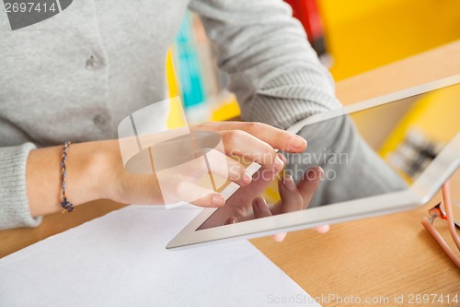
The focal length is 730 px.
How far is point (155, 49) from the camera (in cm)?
69.3
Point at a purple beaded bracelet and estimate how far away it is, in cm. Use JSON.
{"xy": [63, 179], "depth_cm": 56.5}
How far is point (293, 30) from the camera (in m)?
0.695
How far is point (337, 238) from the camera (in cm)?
51.7
